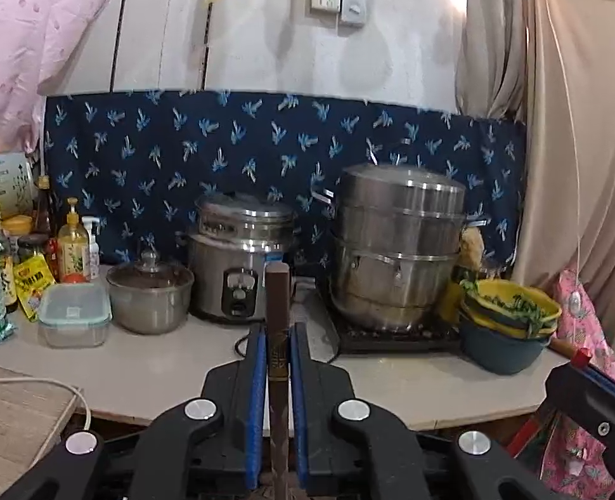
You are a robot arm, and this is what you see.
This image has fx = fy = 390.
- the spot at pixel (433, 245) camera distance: 73.5 centimeters
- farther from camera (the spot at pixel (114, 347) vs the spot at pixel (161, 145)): The spot at pixel (161, 145)
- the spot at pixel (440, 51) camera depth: 111.1 centimeters
